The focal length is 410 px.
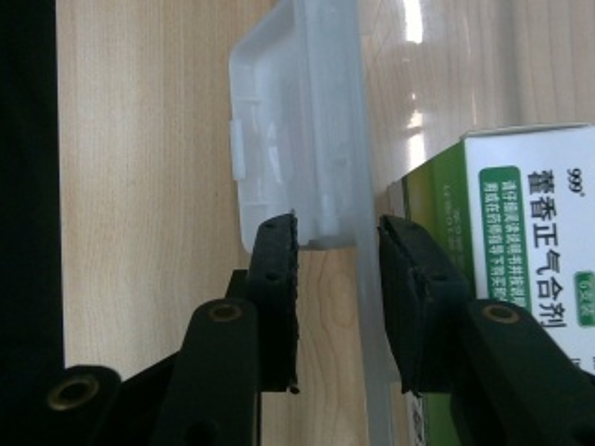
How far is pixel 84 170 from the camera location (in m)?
0.19

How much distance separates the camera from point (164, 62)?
0.19m

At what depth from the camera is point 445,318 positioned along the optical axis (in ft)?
0.23

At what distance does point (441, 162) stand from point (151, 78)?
0.482 ft

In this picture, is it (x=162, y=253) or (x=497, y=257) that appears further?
(x=162, y=253)

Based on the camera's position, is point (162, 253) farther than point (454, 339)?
Yes

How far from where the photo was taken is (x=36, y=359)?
0.774 ft

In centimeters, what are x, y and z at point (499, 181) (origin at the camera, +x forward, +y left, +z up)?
(8.6, -4.3, 0.9)

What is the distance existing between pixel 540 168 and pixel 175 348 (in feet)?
0.54

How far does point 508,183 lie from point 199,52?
155 mm

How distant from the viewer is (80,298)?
0.19 metres

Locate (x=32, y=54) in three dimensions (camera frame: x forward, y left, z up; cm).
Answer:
(25.5, 16.7, 10.6)

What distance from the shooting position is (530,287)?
8.5cm

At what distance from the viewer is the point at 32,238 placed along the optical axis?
242 millimetres

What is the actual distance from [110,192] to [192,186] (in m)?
0.04

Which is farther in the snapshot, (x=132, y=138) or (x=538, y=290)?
(x=132, y=138)

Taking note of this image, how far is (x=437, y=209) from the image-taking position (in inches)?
3.61

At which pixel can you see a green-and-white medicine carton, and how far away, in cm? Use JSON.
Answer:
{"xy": [532, 242], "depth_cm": 8.5}
